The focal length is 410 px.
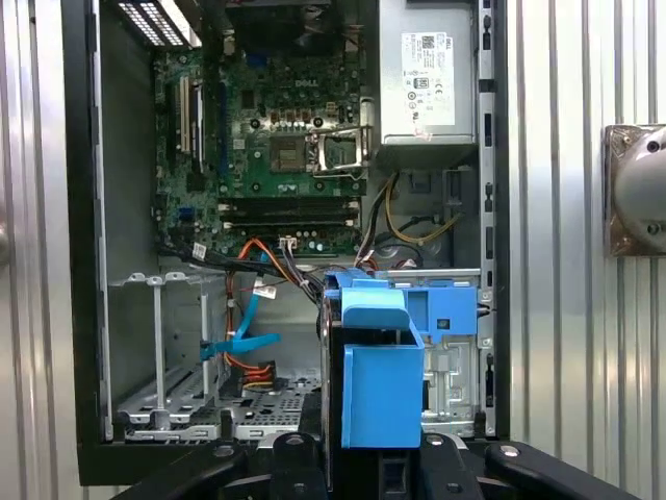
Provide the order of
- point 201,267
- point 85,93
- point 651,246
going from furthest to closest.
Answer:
1. point 651,246
2. point 201,267
3. point 85,93

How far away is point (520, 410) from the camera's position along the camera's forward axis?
0.515 meters

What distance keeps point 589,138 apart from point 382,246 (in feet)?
0.945

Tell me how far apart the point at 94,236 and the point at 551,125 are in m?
0.514

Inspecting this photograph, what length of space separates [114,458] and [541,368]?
0.475m

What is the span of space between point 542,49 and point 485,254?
32.7 cm

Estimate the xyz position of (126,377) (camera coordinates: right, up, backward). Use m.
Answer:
(-0.202, -0.121, -0.405)

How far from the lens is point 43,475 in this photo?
0.522 meters

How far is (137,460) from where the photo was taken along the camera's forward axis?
338 millimetres

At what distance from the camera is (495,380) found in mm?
339

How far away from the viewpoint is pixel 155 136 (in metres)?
0.489

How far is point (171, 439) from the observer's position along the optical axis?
13.54 inches

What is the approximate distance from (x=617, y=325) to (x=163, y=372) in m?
0.524

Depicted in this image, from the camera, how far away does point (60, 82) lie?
0.510 m

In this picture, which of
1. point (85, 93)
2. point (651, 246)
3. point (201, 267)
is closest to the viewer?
point (85, 93)

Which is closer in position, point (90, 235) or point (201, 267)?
point (90, 235)

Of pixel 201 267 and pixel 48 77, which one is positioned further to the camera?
pixel 48 77

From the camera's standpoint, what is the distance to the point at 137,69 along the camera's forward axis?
0.450 metres

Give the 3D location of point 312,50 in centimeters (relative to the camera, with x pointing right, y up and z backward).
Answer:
(-1.9, 21.6, -43.5)

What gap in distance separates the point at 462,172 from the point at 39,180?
1.658ft

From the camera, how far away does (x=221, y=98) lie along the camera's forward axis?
0.471 metres

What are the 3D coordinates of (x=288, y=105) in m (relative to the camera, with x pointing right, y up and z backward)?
(-0.049, 0.175, -0.486)
